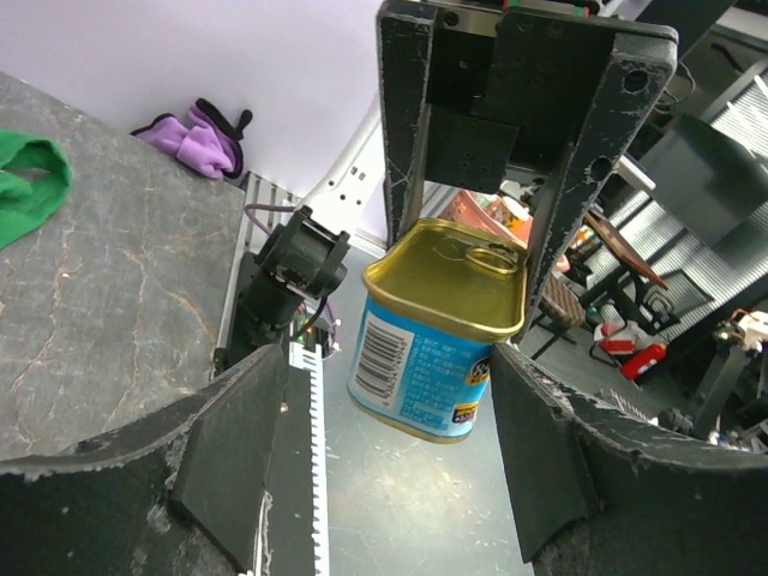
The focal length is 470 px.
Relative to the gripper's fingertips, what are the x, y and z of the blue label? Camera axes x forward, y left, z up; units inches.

[0.2, -0.5, -0.4]

